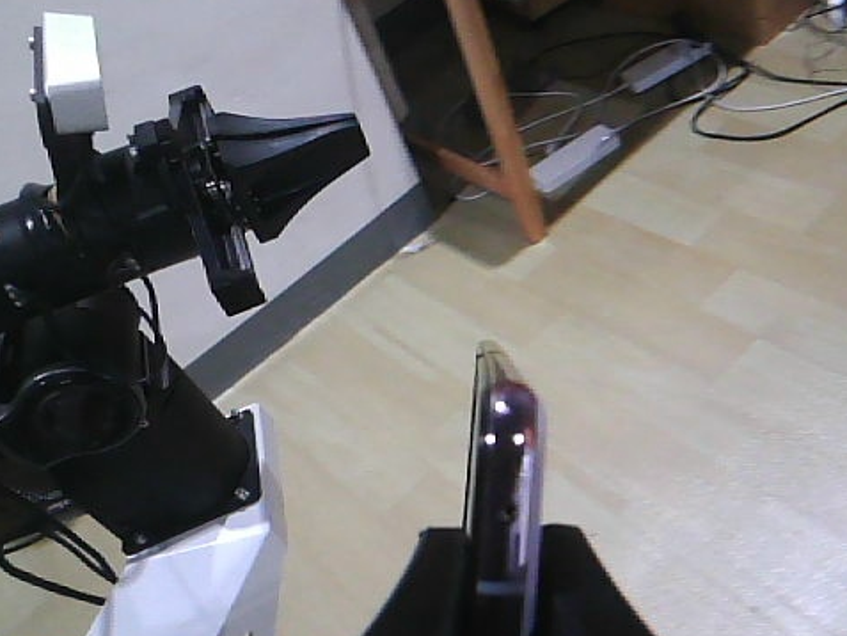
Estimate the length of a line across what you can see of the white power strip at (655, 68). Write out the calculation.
True size ≈ 19.7 cm
Edge pixels: (626, 84), (702, 43)
Apparent size = √((702 - 626)² + (84 - 43)²) = 86 px
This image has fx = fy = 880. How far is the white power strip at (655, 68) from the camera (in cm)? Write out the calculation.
Distance from the camera = focal length × true size / apparent size = 880 × 19.7 / 86 = 201.6 cm
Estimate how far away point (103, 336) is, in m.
0.44
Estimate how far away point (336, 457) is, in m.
1.57
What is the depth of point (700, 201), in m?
1.75
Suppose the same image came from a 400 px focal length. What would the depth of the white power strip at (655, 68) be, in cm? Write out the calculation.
Distance from the camera = focal length × true size / apparent size = 400 × 19.7 / 86 = 91.6 cm
